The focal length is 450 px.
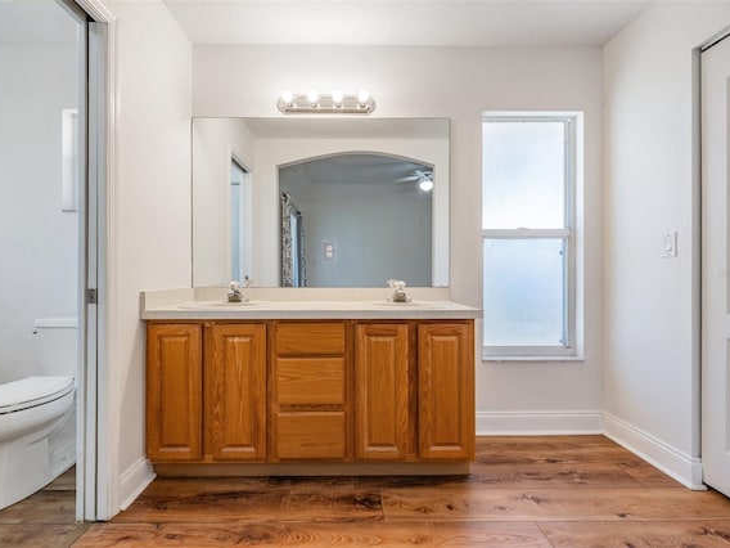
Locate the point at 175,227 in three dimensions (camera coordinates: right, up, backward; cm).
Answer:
(-102, 25, -240)

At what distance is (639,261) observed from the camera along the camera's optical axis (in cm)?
246

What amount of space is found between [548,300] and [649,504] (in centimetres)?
126

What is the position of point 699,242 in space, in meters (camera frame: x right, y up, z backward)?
(1.51, 0.14, -2.10)

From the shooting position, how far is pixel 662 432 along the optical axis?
230cm

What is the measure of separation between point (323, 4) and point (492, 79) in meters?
1.11

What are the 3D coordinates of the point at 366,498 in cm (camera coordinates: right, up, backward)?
(1, -98, -199)

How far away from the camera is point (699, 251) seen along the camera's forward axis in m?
2.10

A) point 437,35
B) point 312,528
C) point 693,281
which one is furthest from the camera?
point 437,35

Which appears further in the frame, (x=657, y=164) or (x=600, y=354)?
(x=600, y=354)

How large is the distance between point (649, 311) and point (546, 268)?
663mm

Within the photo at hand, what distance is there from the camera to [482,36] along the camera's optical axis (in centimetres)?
264

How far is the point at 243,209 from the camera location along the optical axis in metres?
2.71

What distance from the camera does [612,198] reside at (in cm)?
271

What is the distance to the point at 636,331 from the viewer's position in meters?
2.50

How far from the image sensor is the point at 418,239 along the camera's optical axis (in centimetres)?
273

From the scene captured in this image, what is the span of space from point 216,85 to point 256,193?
68 cm

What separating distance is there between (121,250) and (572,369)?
101 inches

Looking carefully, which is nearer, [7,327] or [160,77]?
[7,327]

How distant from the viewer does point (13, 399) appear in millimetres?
1746

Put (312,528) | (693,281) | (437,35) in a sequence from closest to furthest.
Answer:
1. (312,528)
2. (693,281)
3. (437,35)

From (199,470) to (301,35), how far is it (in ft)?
7.83

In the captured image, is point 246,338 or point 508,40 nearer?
point 246,338
